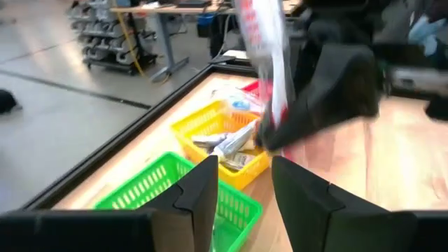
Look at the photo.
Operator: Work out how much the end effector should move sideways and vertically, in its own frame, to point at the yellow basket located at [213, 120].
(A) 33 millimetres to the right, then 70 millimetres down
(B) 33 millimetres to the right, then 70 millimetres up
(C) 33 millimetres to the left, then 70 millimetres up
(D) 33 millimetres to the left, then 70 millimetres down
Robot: D
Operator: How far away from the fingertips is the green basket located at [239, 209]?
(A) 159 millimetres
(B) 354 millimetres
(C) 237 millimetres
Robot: A
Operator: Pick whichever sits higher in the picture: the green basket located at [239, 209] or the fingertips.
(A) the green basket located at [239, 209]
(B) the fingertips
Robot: B
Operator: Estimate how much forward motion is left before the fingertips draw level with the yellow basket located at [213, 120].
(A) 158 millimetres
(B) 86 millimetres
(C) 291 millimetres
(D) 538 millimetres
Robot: C
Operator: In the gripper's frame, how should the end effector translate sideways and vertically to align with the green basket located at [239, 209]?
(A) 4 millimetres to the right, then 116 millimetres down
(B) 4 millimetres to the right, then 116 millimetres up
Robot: A
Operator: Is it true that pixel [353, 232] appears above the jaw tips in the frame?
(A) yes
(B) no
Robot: B
